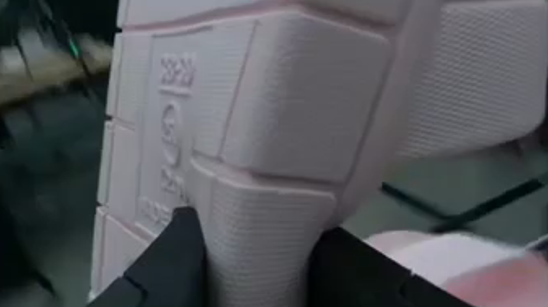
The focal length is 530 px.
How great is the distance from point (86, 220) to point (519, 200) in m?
2.08

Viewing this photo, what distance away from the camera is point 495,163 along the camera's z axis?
271.4 centimetres

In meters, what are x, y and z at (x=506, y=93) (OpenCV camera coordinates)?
(0.039, -0.010, 0.096)

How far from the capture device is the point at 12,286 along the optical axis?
7.211ft

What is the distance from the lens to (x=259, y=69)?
3.18 inches

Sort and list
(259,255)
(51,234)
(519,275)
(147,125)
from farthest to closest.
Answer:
(51,234) > (519,275) > (147,125) > (259,255)

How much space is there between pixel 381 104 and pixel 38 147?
3.07 metres

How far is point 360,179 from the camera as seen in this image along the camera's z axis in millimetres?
87

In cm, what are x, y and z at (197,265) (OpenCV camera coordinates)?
(-1.2, 1.7, 7.8)

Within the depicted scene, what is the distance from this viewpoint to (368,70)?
8.3cm

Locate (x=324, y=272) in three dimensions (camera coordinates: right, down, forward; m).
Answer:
(0.007, 0.018, 0.083)

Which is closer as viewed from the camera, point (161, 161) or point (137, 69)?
point (161, 161)

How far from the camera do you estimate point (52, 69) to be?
246.4 centimetres

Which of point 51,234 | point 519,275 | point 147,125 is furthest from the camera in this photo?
point 51,234

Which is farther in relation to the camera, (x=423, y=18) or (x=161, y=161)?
(x=161, y=161)

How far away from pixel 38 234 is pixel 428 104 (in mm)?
2905

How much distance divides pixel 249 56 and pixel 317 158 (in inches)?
0.76

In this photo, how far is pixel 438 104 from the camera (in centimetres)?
9.2

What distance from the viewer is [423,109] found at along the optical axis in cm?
9.2

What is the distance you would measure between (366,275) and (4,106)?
120.31 inches

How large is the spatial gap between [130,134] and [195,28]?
0.168 ft

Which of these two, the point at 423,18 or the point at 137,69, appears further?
the point at 137,69

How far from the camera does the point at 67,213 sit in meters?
2.85
